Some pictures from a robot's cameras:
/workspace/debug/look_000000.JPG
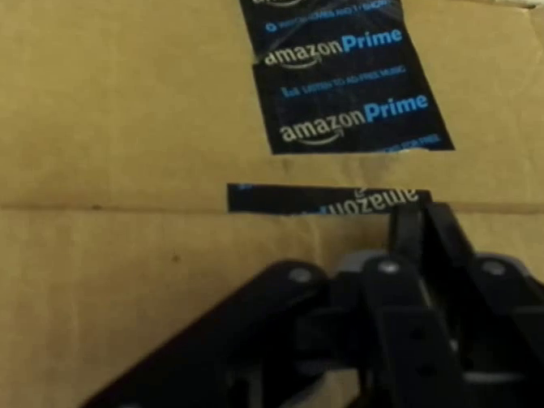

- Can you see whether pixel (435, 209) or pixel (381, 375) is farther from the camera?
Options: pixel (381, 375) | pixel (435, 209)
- pixel (435, 209)
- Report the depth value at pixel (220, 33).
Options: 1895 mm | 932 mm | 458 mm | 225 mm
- 225 mm
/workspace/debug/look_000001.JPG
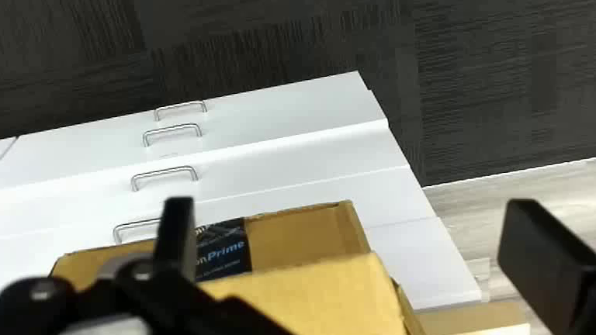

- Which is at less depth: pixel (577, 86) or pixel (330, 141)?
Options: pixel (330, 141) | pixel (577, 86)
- pixel (330, 141)
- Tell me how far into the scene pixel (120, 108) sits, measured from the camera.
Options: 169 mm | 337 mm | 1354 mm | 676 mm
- 1354 mm
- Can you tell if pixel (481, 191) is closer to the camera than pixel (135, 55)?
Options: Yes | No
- No
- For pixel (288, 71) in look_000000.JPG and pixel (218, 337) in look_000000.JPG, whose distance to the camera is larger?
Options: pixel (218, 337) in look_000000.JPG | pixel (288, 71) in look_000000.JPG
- pixel (288, 71) in look_000000.JPG
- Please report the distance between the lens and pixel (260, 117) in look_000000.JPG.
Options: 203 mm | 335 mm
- 203 mm
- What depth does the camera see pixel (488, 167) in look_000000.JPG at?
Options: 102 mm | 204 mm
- 204 mm
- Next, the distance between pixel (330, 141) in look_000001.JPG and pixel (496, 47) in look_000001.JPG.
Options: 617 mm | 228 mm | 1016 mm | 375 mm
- 617 mm
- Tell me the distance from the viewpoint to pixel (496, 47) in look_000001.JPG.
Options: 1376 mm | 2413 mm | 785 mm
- 1376 mm
